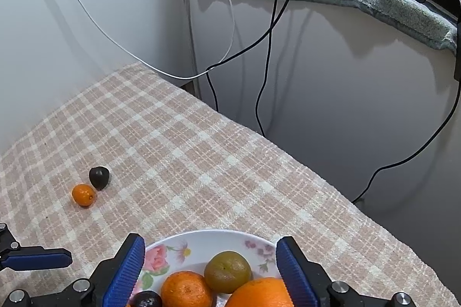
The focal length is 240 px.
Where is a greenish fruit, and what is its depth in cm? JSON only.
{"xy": [227, 272], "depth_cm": 15.5}
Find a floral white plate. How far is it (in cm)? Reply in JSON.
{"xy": [233, 239], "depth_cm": 18.0}
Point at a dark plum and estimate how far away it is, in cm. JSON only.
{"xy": [99, 178], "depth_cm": 24.7}
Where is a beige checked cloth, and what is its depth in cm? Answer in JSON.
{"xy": [187, 151], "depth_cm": 27.2}
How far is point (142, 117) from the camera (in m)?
0.316
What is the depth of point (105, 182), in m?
0.253
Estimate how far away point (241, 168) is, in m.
0.255
